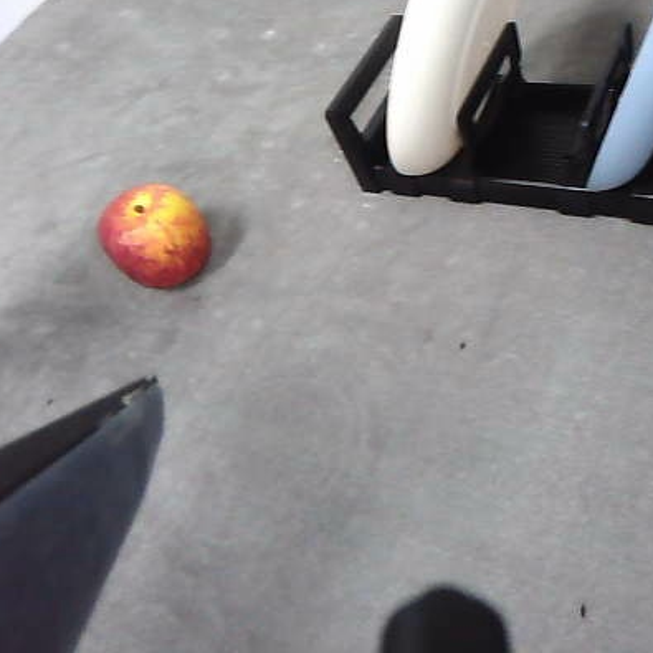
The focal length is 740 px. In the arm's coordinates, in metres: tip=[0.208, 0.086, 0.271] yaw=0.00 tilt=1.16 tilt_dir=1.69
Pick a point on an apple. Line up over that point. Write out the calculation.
Apple: pixel (152, 232)
Going straight down, the gripper lands: below the picture
Error right in the picture ≈ -0.255 m
Error up in the picture ≈ 0.301 m
Picture right, in the arm's axes = (cos(yaw), sin(yaw)) = (cos(0.00), sin(0.00)) = (1.000, 0.000)
Picture up, in the arm's axes = (-sin(yaw), cos(yaw)) = (0.000, 1.000)
Move = error right × picture right + error up × picture up = -0.255 × (1.000, 0.000) + 0.301 × (0.000, 1.000) = (-0.255, 0.301) m
New position = tip + move = (0.208, 0.086) + (-0.255, 0.301) = (-0.047, 0.387) m
Distance to move = √((-0.255)² + 0.301²) = 0.394 m
Lined up to begin with (within 0.02 m)? 0.394 ≥ 0.02, so no
